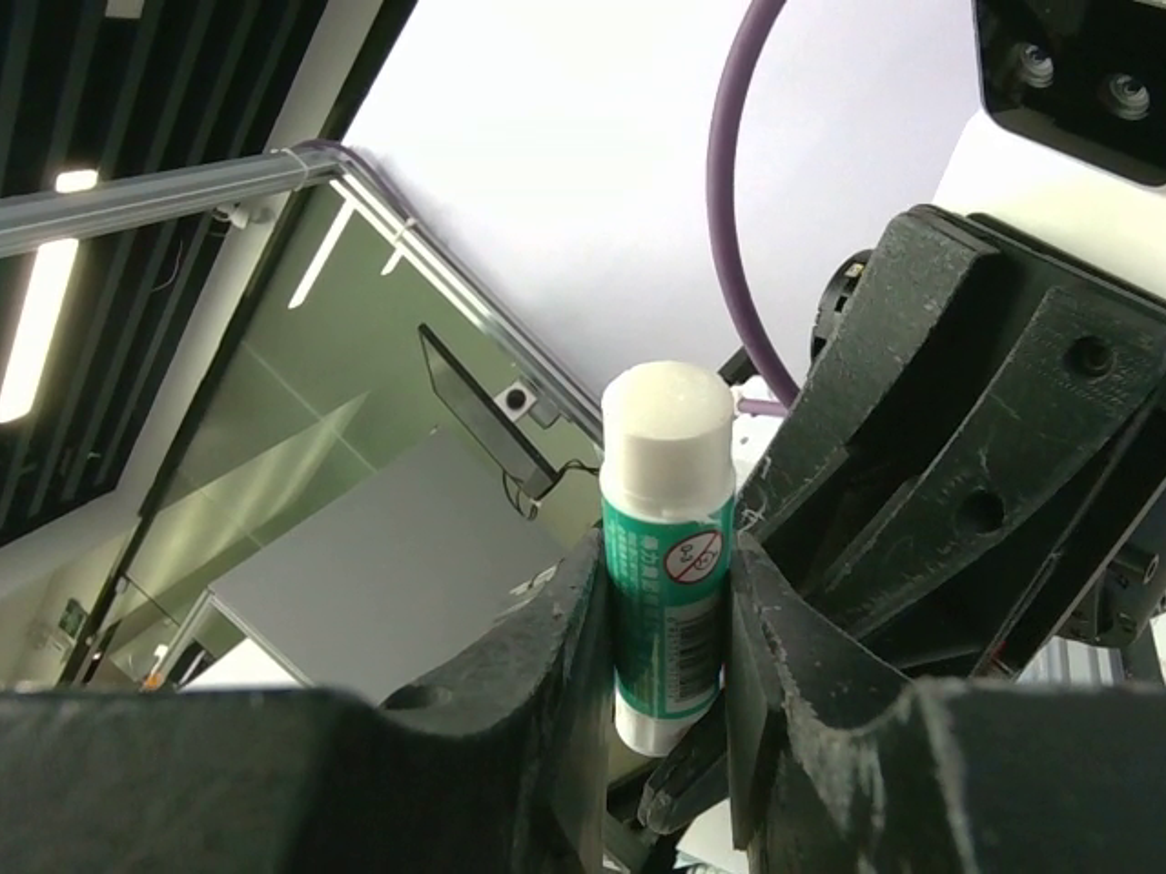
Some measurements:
The glue stick appears at a camera distance of 103 millimetres.
The real-world width of the glue stick is close to 18 millimetres.
